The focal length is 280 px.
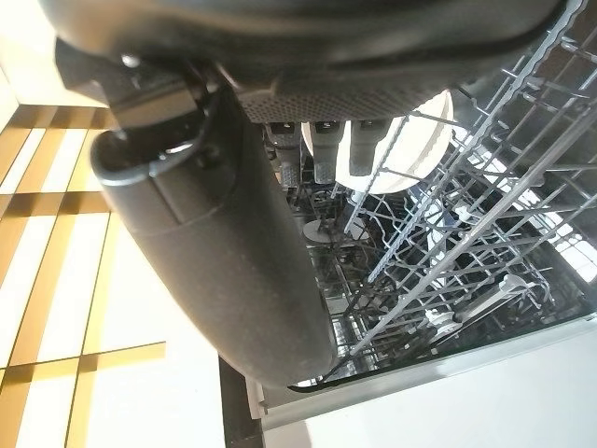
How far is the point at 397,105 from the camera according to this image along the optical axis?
0.218 ft

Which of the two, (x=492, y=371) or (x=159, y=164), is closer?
(x=159, y=164)

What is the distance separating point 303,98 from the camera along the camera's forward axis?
0.06 metres

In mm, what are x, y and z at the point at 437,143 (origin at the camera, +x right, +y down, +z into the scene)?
(174, -112, 352)

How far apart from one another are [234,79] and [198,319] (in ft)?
0.16

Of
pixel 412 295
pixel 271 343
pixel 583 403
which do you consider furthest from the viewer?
pixel 583 403

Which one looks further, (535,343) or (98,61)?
(535,343)

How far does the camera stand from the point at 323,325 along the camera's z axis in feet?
0.24

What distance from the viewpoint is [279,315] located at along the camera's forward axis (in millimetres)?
63

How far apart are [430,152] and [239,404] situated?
35.4cm

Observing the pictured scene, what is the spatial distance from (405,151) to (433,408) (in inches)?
11.95

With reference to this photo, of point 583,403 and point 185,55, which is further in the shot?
point 583,403

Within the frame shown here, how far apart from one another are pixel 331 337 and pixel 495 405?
33.3cm

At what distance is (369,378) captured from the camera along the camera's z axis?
318mm

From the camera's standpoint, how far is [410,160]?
38.7 centimetres

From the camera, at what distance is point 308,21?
4.1cm

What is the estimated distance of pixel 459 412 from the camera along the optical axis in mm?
284

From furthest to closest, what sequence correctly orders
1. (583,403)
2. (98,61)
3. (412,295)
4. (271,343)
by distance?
(583,403) > (412,295) > (271,343) > (98,61)

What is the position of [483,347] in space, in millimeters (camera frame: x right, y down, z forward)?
(246, 151, 373)

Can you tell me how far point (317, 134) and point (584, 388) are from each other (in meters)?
0.46

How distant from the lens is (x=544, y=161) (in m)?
0.14

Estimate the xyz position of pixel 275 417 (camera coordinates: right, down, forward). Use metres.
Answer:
(-0.020, 0.167, 0.256)

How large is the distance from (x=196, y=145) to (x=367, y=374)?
346mm
